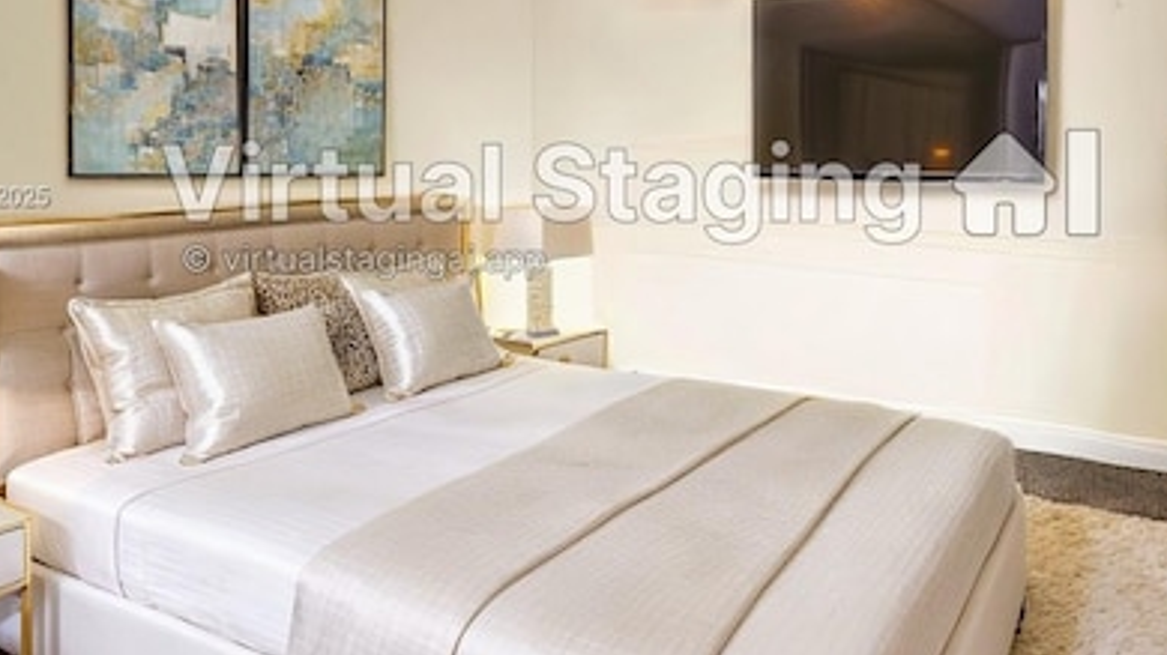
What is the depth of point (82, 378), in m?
2.549
